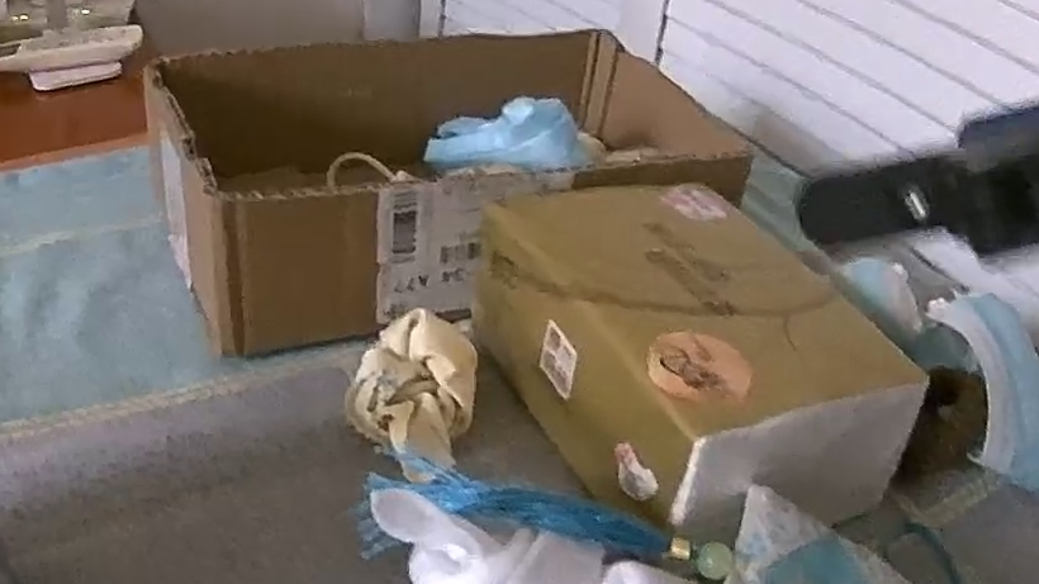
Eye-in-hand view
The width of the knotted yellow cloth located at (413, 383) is 3.9 cm.
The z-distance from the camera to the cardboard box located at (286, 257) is 31.9 cm.
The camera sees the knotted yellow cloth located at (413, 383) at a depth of 30.2 cm.
